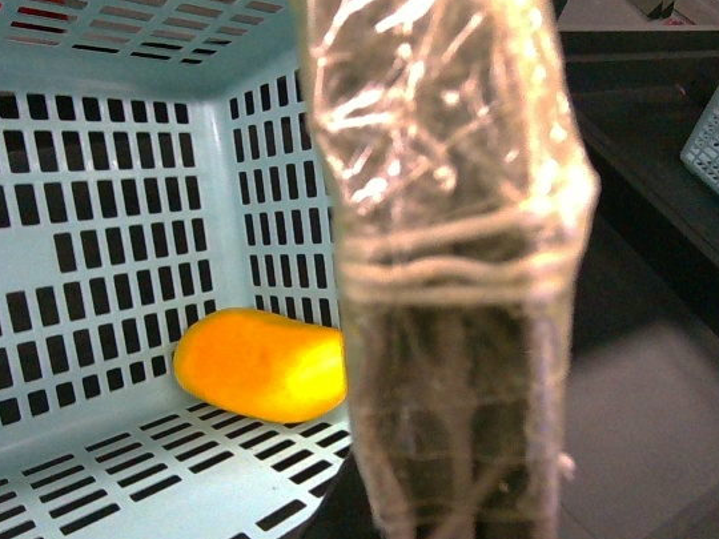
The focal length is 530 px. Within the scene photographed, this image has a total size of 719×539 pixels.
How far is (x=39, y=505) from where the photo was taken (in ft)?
0.821

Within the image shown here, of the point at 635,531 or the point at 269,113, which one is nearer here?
the point at 269,113

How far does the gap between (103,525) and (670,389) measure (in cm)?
63.2

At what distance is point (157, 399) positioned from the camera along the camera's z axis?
325mm

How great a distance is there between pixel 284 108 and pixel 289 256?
0.273ft

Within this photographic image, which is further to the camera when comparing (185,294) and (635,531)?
(635,531)

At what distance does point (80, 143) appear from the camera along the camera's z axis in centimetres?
29.5

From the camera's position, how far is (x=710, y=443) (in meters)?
0.583

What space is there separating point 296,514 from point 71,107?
0.799 ft

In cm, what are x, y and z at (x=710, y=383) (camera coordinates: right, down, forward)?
(44.0, 14.3, 64.6)

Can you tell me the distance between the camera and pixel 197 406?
0.334 m

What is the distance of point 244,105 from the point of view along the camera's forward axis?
318mm

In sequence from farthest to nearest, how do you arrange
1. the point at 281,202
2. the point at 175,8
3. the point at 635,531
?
the point at 635,531 > the point at 281,202 > the point at 175,8

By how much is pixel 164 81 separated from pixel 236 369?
0.542ft

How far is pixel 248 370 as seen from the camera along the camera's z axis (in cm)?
29.2

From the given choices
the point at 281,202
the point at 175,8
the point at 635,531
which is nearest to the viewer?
the point at 175,8

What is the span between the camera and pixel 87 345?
0.996 ft

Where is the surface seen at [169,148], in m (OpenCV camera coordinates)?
(-0.114, -0.073, 0.324)

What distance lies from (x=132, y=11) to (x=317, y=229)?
0.132 meters

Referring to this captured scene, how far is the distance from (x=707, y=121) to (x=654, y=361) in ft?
1.566

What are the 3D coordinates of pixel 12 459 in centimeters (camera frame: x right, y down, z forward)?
(-18.4, 10.1, 28.0)

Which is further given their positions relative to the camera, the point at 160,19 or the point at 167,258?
the point at 167,258

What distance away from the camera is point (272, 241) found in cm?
32.4
